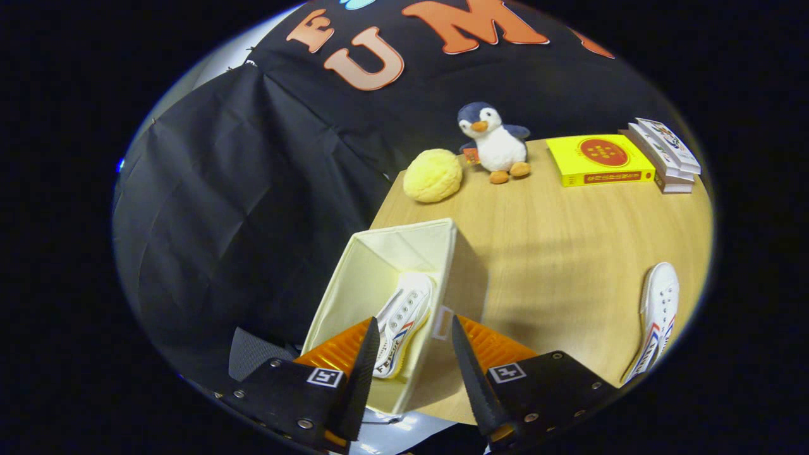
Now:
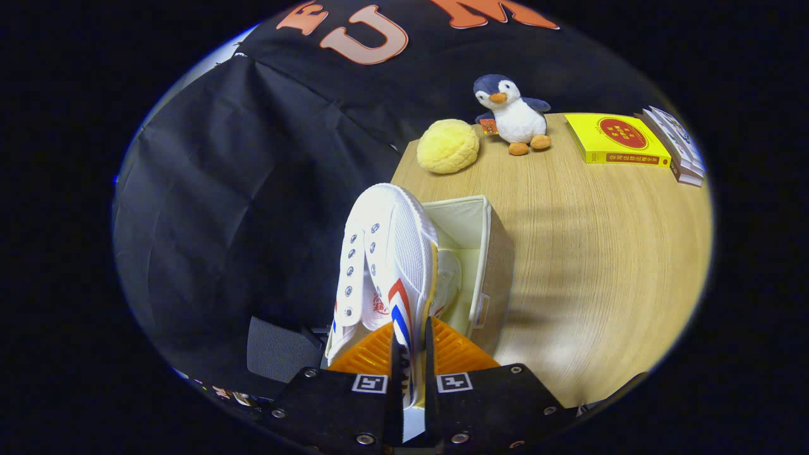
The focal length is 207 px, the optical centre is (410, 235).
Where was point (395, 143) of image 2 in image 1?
[388, 172]
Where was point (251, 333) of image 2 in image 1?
[235, 342]
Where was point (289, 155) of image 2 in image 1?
[286, 176]
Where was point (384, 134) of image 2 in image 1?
[377, 162]
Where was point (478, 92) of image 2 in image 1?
[461, 121]
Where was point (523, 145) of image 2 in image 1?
[503, 173]
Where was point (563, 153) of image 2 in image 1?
[541, 179]
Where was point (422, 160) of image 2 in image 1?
[407, 189]
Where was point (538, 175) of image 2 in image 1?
[516, 202]
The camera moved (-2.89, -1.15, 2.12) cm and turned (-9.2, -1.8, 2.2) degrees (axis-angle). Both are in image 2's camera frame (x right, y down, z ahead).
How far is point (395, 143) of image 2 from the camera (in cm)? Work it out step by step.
In image 1: (388, 172)
Lens distortion: too large to triangulate
Depth ≈ 94.9 cm
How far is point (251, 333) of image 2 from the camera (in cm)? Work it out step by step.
In image 1: (235, 342)
Lens distortion: too large to triangulate
Depth ≈ 56.9 cm
